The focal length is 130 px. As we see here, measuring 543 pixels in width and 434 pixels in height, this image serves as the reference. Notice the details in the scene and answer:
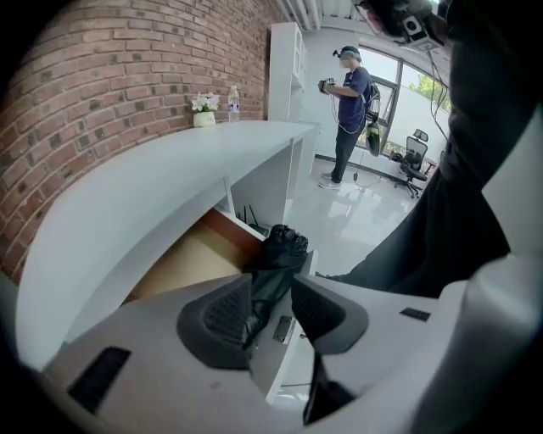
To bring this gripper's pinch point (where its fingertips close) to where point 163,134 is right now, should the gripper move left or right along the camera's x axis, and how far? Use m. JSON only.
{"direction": "left", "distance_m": 0.537}

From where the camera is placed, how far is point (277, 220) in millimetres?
972

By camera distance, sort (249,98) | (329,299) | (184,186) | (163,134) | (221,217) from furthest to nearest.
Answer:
1. (249,98)
2. (163,134)
3. (221,217)
4. (184,186)
5. (329,299)

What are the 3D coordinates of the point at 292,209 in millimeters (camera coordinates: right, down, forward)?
(210, -57, 1339)

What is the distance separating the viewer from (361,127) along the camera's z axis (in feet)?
3.824

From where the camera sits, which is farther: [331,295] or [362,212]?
[362,212]

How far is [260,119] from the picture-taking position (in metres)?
1.316

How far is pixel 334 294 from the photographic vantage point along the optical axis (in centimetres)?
7.0

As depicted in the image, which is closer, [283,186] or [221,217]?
[221,217]

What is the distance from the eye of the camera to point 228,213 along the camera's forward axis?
277 mm

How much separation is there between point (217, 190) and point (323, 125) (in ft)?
9.729

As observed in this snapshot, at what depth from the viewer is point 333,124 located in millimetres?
2161

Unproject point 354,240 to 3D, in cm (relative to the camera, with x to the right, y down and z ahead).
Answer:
(77.1, 23.8, 107.5)

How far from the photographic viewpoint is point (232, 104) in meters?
0.590

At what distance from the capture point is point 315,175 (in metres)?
2.002

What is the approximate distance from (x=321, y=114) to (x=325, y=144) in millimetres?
638

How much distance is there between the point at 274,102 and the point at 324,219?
144.3 cm

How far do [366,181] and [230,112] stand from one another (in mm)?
2447

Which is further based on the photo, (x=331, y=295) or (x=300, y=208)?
(x=300, y=208)

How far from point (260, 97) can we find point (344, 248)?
5.884 ft

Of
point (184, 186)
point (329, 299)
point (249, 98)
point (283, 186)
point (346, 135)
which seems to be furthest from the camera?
point (346, 135)

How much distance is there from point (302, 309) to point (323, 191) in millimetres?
1701

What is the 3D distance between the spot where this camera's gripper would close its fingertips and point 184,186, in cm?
17.2

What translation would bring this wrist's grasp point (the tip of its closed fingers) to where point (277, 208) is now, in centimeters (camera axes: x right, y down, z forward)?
(3.1, -9.8, 79.4)

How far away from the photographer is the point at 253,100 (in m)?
1.030

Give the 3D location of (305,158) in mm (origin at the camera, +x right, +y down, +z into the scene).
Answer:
(413, -725, 1513)

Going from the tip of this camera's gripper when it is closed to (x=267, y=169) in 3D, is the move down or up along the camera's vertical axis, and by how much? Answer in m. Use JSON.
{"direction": "up", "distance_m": 0.326}
